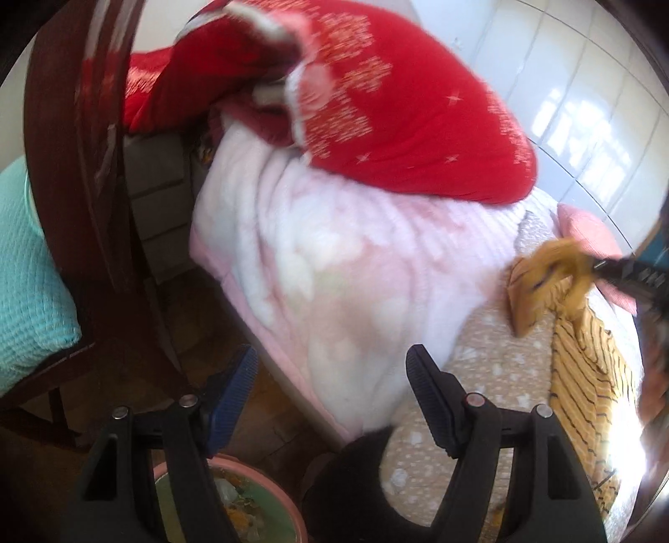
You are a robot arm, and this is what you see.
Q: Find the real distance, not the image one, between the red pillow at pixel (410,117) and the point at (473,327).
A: 23.8 centimetres
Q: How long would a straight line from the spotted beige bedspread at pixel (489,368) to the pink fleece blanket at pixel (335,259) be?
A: 19.0 centimetres
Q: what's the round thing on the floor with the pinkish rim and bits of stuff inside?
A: It looks like a trash bin with some litter in it.
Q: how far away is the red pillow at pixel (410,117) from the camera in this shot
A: 23.8 centimetres
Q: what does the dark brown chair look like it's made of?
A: Dark varnished wood
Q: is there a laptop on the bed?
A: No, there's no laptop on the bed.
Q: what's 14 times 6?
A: 14 times 6 is 84.
